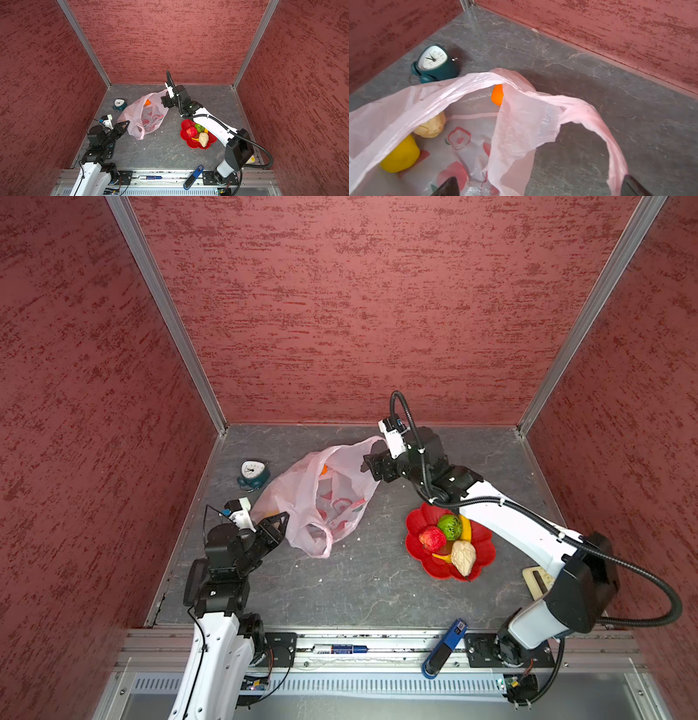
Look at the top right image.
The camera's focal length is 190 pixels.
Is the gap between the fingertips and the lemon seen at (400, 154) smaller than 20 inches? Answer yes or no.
yes
